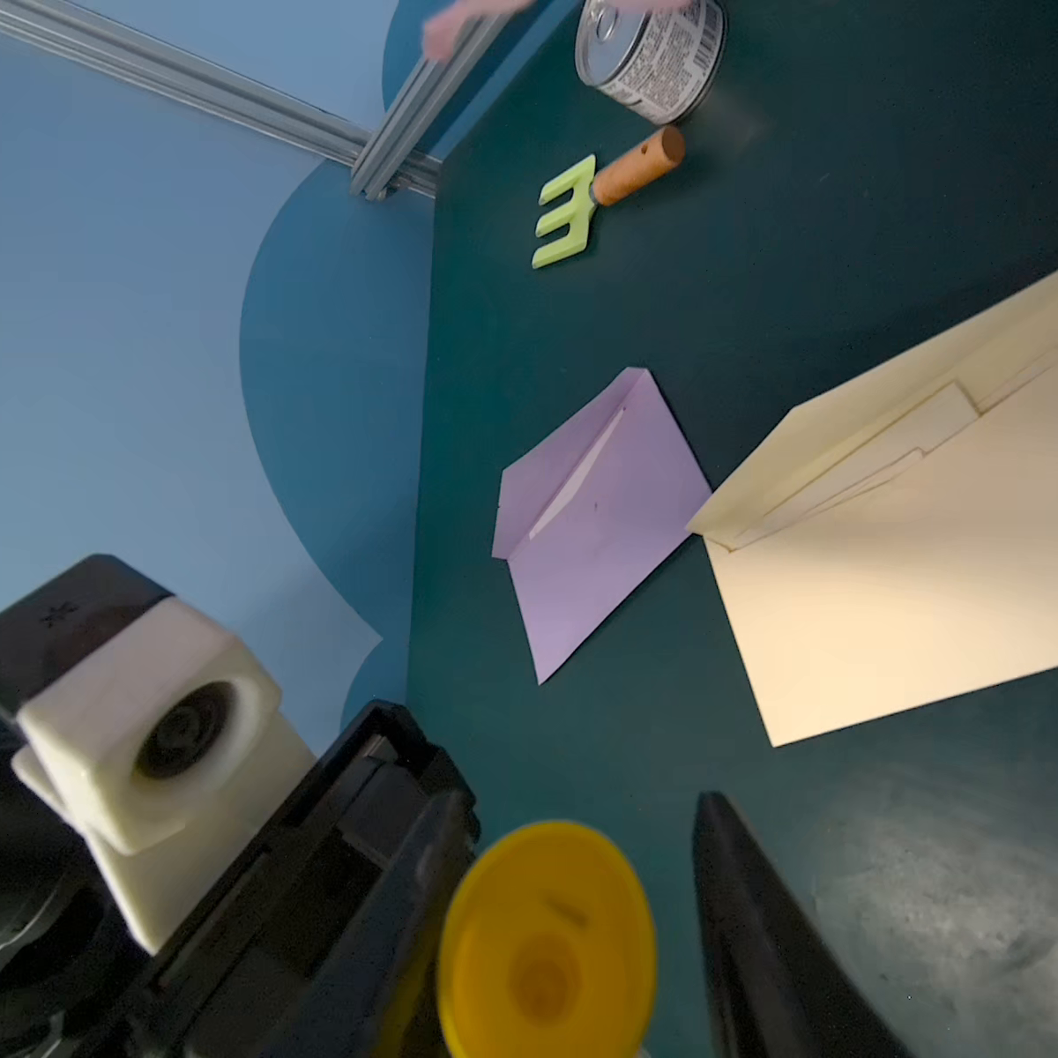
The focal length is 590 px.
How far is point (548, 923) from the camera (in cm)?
7.7
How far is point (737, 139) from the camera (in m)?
0.36
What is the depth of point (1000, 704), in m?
0.23
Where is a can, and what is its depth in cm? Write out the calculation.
Location: (645, 53)
Opposite edges: (576, 62), (718, 62)
Apparent size = 718 - 576 = 142 px
Actual size ≈ 9.0 cm
Distance from the camera = focal length * actual size / apparent size = 590 * 9.0 / 142 = 37.4 cm
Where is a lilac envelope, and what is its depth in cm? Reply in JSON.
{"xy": [604, 494], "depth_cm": 42.9}
